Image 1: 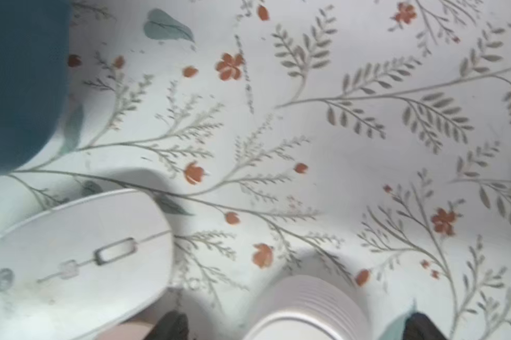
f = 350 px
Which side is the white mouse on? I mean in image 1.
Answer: left
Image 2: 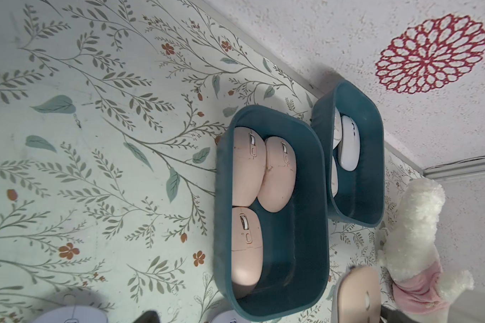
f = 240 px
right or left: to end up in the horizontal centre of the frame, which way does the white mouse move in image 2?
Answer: left
